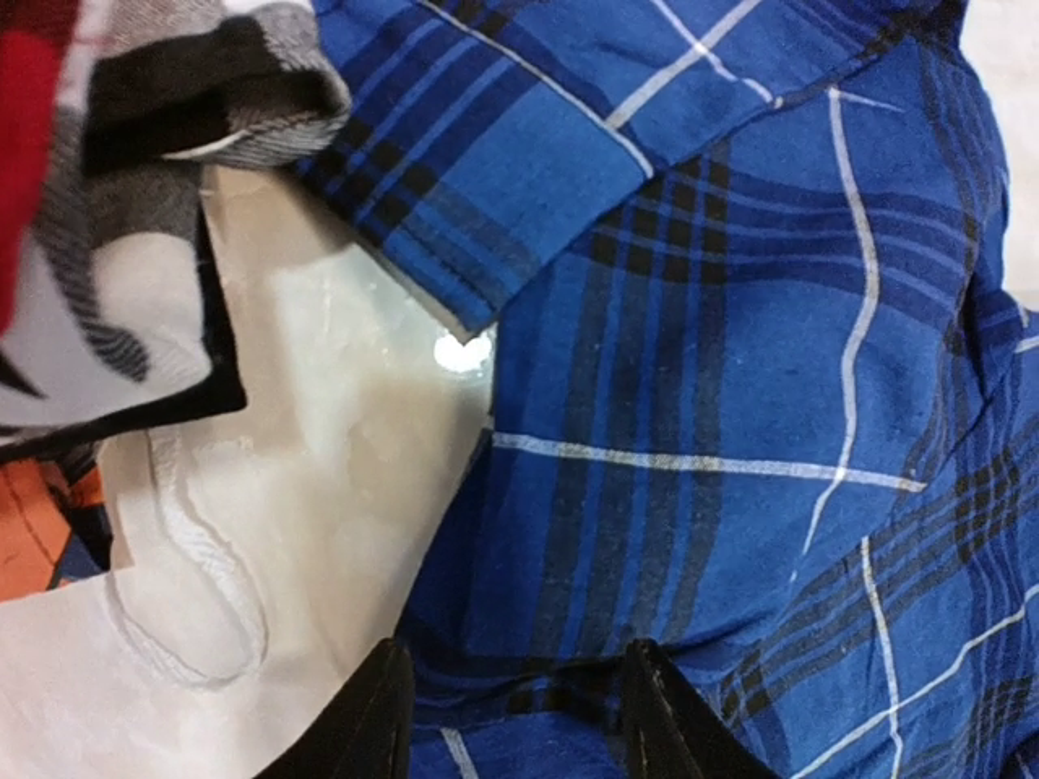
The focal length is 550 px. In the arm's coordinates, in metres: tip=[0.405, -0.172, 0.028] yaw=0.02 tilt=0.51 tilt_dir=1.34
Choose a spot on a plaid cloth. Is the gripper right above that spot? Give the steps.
Plaid cloth: pixel (719, 215)
Going straight down, the gripper lands at: (511, 647)
Gap right in the picture ≈ 0.054 m
Gap up in the picture ≈ 0.097 m
Picture right, in the arm's axes = (cos(yaw), sin(yaw)) = (cos(0.02), sin(0.02)) = (1.000, 0.020)
Picture up, in the arm's axes = (-sin(yaw), cos(yaw)) = (-0.020, 1.000)
Move = gap right × picture right + gap up × picture up = 0.054 × (1.000, 0.020) + 0.097 × (-0.020, 1.000) = (0.052, 0.098) m
New position = tip + move = (0.405, -0.172) + (0.052, 0.098) = (0.457, -0.074) m
Distance to move = √(0.052² + 0.098²) = 0.111 m
Lined up (within 0.02 m)? 0.111 ≥ 0.02, so no
